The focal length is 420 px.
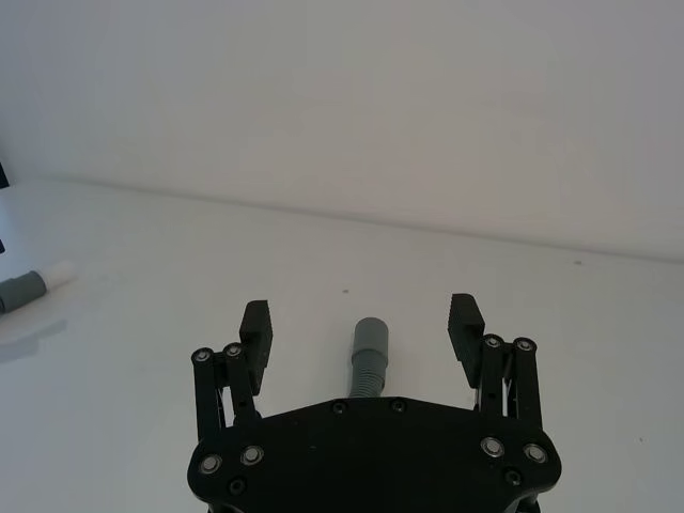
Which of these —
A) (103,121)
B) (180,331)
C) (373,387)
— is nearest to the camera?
(373,387)

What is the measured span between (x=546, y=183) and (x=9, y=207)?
0.677m

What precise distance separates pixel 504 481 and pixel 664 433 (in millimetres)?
287

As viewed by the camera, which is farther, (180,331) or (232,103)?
(232,103)

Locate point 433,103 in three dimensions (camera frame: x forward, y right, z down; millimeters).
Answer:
(445, 95, -163)

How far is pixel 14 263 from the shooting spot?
1.443 feet

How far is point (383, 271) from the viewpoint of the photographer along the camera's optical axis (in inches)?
17.89

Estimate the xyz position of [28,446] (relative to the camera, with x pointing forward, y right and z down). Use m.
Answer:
(0.265, -0.201, 0.121)

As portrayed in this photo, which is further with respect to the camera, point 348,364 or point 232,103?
point 232,103

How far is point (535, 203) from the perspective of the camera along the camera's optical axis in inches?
19.13

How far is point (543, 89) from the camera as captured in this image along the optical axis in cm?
41.8

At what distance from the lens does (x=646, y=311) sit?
0.415 meters

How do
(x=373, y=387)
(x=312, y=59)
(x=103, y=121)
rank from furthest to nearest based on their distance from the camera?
(x=103, y=121) > (x=312, y=59) > (x=373, y=387)

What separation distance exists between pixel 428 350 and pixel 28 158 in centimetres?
66.1

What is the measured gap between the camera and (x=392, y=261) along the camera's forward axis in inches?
18.54

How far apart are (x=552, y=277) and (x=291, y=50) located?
38.0 centimetres

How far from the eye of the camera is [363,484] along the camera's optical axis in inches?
3.78

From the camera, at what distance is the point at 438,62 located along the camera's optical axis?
42.2cm

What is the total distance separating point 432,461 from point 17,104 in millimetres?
735

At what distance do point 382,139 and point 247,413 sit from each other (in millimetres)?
400

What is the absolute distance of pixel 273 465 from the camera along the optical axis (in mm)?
101

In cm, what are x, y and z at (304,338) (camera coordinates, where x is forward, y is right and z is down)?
(36.5, -3.5, 7.1)

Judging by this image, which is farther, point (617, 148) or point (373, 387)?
point (617, 148)
